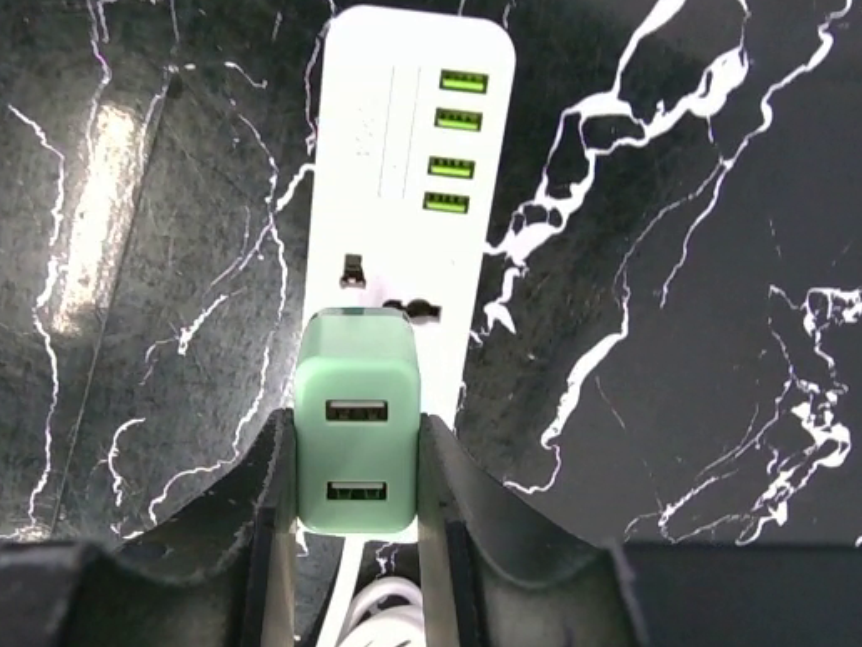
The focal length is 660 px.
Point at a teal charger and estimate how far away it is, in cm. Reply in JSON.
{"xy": [356, 415], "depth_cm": 13.3}
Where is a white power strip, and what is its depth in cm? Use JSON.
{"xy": [416, 82], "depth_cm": 16.7}
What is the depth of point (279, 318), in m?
0.223
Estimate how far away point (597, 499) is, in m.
0.245
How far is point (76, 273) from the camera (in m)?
0.218
